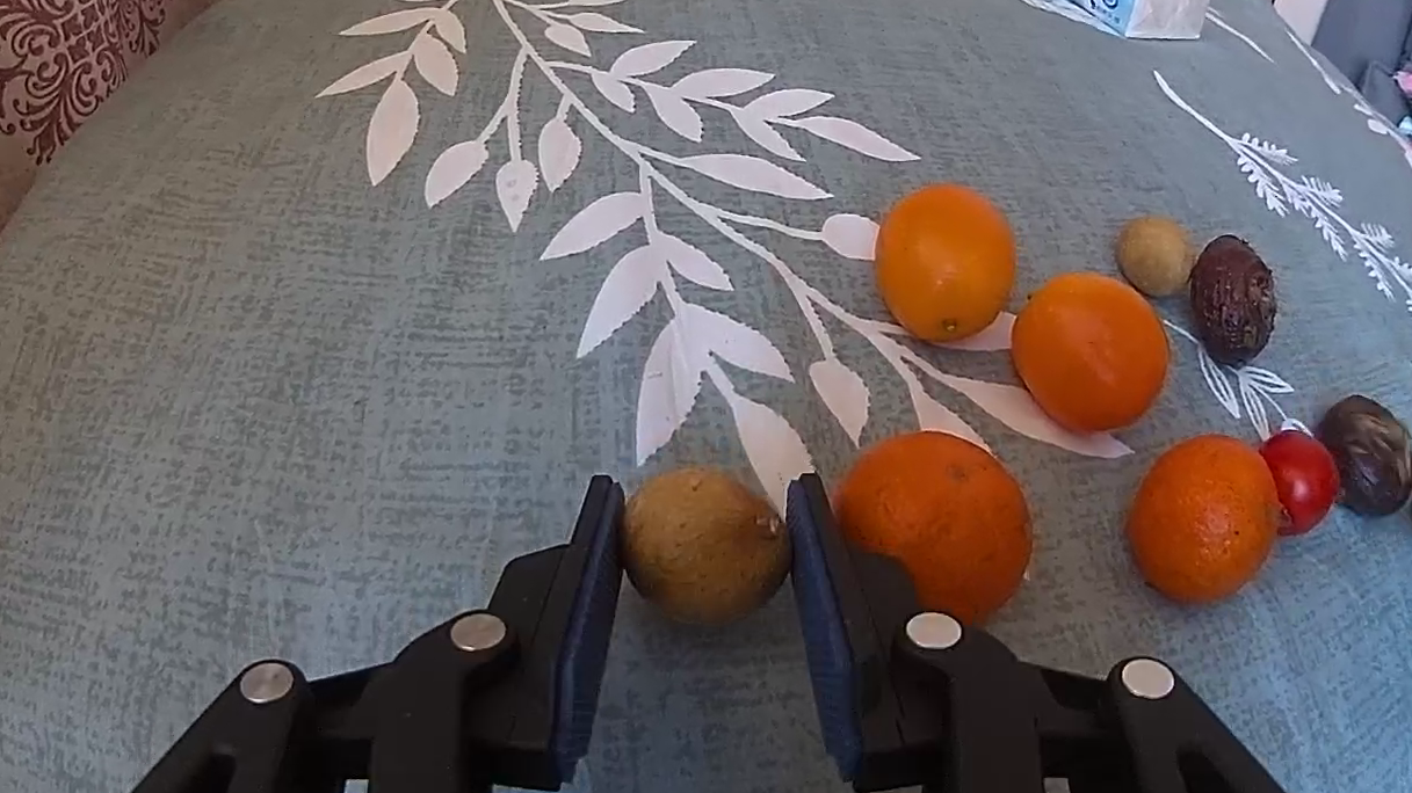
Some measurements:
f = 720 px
After a left-right flip of the image, is the small red fruit at (1302, 467) to the right or left of the tan round fruit at (702, 545)? left
If you walked around to the far side and faced the camera, would the small red fruit at (1302, 467) be on your right or left relative to the tan round fruit at (702, 545)? left
